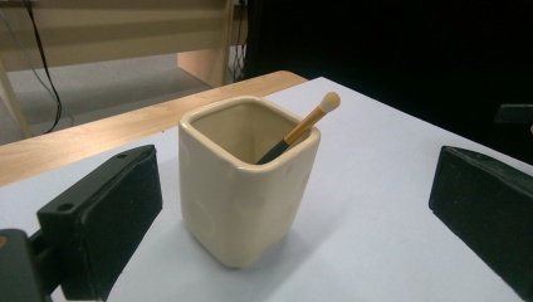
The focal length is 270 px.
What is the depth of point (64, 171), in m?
0.28
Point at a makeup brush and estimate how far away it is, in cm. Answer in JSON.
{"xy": [329, 103], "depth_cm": 19.3}
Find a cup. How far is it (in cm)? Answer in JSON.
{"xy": [241, 195], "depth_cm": 16.7}
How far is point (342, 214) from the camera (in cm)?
28.8
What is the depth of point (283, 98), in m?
0.49
